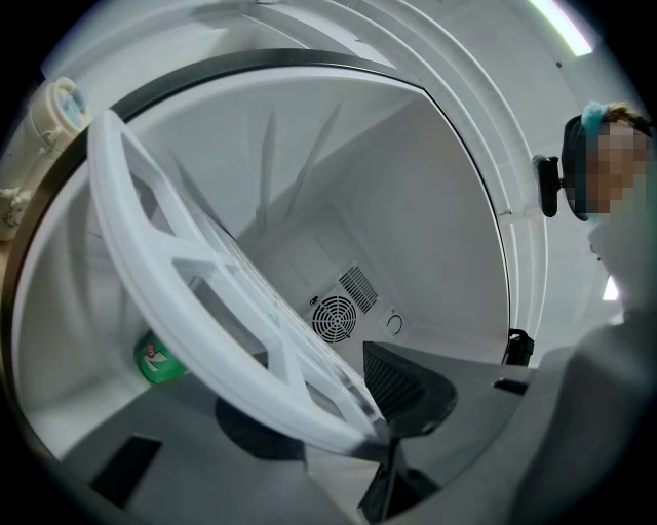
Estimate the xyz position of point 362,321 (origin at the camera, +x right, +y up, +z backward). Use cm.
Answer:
(6.0, -10.6, -27.7)

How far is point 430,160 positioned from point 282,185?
139mm

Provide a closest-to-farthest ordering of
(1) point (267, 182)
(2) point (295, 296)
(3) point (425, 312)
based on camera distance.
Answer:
1. (1) point (267, 182)
2. (2) point (295, 296)
3. (3) point (425, 312)

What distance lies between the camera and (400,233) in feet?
0.67

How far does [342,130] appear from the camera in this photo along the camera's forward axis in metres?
0.09

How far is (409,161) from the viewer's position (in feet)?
0.43

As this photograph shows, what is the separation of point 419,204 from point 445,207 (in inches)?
1.15

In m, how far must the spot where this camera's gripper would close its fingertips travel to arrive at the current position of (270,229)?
0.15

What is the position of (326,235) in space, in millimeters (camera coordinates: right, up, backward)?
(-6, 50, -257)

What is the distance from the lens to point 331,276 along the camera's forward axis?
0.26 metres

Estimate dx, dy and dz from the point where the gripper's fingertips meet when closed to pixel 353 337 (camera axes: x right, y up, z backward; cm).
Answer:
(3.4, -8.1, -15.8)

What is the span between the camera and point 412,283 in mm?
251

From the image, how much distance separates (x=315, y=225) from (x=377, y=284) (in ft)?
0.53

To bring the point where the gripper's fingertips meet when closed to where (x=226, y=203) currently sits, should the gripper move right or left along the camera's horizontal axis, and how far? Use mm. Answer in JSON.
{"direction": "left", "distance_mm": 70}

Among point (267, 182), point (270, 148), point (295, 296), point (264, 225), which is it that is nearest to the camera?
point (270, 148)

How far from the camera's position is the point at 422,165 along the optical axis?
126 millimetres

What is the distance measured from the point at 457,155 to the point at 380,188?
96 millimetres

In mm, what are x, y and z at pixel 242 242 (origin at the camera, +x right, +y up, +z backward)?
(-98, 25, -158)

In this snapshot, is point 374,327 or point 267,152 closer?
point 267,152

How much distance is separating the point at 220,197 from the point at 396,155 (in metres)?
0.16

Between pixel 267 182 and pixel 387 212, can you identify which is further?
pixel 387 212

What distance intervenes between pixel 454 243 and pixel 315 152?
17.6 centimetres

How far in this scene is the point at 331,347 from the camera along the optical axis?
24.4 cm

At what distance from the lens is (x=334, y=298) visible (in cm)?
25.1

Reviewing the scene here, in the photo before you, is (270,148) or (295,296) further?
(295,296)

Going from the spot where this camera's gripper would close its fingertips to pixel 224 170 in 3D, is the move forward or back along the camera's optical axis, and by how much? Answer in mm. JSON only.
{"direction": "back", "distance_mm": 54}

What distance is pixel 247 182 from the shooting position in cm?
7.6
